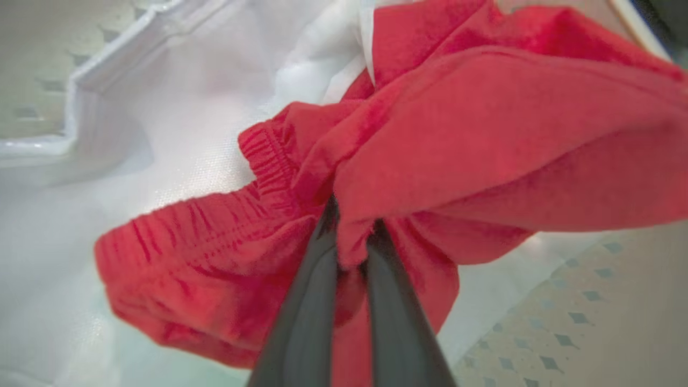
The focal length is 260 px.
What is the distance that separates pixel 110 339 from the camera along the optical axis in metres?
0.12

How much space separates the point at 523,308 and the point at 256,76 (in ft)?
0.64

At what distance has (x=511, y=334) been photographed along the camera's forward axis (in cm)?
14.4

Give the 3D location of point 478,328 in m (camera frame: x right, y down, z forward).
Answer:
(0.080, 0.087, 0.156)

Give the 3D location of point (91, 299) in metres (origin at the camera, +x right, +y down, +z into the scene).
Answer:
(-0.116, 0.052, 0.112)

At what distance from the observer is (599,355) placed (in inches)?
4.28

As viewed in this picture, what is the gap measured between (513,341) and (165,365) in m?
0.18

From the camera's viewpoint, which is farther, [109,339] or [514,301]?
[514,301]

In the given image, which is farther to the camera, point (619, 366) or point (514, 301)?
point (514, 301)

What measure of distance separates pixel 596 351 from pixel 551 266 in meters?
0.05

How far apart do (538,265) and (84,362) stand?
239 millimetres

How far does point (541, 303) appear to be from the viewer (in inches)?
5.67

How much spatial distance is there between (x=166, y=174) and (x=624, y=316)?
0.22 metres

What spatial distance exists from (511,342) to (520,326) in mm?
10

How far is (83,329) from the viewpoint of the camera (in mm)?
110

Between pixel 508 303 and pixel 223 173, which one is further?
pixel 508 303

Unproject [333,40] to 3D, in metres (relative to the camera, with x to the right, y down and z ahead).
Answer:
(-0.006, -0.073, 0.133)

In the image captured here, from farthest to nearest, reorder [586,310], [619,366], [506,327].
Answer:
[506,327]
[586,310]
[619,366]

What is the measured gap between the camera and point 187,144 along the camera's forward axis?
0.13 metres

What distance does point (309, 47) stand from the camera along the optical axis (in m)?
0.13

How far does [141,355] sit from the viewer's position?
12.3cm

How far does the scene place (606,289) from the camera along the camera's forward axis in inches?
4.86

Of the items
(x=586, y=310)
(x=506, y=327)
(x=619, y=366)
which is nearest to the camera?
(x=619, y=366)
